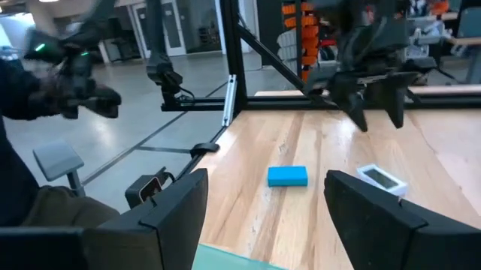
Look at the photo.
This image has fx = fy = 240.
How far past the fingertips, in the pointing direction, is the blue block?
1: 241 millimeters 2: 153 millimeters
1
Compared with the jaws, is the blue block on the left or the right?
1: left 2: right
2
